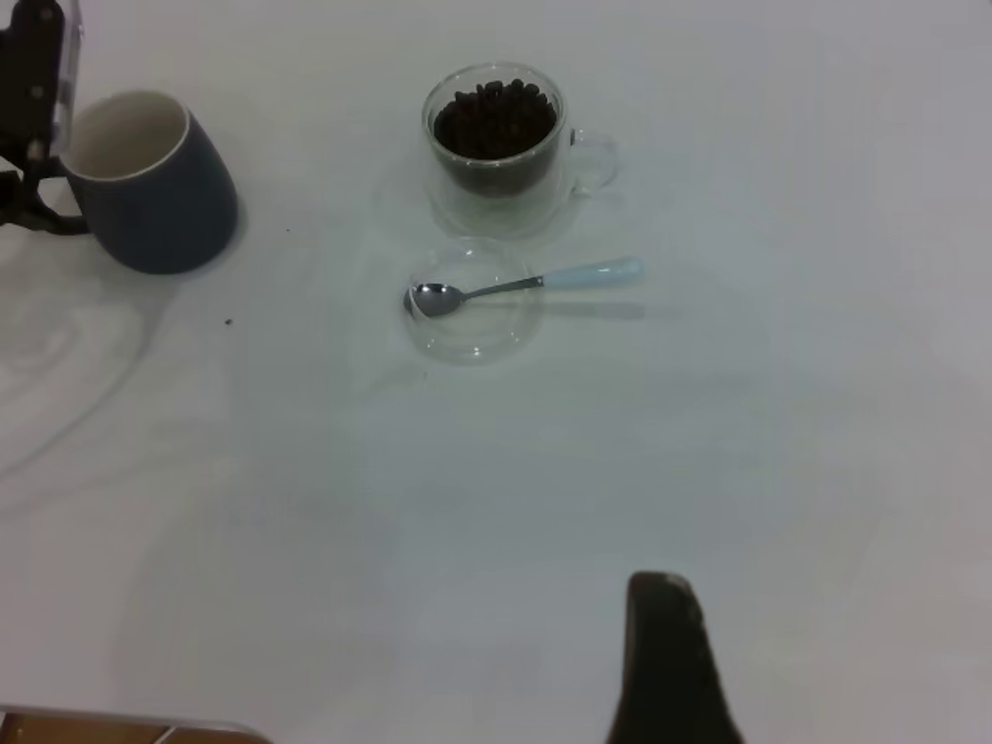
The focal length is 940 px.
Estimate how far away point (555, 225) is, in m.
0.609
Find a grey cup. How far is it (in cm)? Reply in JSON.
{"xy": [149, 179], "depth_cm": 55.0}
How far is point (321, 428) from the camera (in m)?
0.545
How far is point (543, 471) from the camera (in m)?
0.519
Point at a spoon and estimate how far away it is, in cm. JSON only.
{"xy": [436, 301], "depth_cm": 58.0}
